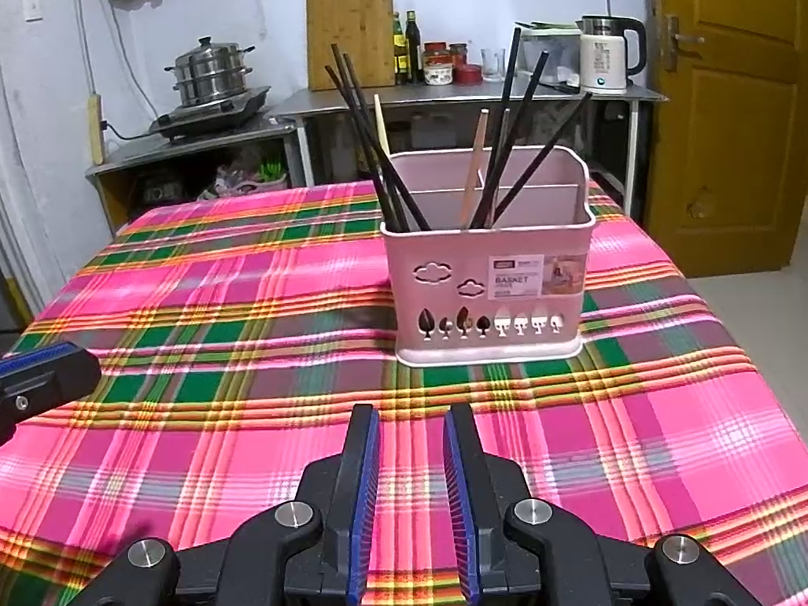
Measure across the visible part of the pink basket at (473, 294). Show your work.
Physical span ≈ 13.8 cm
Opposite edges: (388, 261), (587, 250)
Span in pixels = √((587 − 388)² + (261 − 250)²) = 199 px
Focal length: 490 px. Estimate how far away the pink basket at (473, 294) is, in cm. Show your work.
Distance from the camera = focal length × physical span ÷ span in pixels = 490 × 13.8 ÷ 199 = 34.0 cm
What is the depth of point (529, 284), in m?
0.334
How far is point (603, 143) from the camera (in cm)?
163.2
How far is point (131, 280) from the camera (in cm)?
54.4
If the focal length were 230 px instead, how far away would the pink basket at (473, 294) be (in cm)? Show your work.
Distance from the camera = focal length × physical span ÷ span in pixels = 230 × 13.8 ÷ 199 = 15.9 cm
